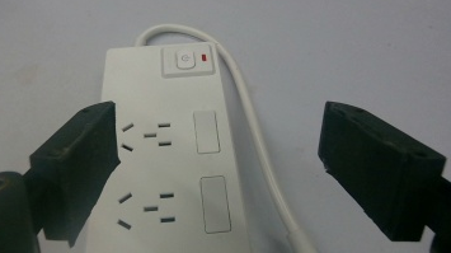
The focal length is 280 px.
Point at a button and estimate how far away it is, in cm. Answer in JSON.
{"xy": [212, 183], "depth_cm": 15.7}
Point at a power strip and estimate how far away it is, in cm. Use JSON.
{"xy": [169, 207], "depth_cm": 15.2}
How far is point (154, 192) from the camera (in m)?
0.156
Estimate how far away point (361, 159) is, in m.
0.076
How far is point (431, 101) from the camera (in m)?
0.213
